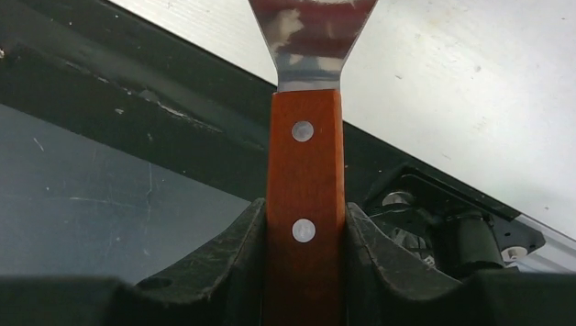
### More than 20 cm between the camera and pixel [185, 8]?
Yes

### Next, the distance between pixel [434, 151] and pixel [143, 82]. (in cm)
24.7 cm

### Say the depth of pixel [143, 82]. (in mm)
313 mm

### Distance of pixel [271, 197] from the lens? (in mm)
122 mm

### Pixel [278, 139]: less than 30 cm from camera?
Yes

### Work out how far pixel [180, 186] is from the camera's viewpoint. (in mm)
397 mm

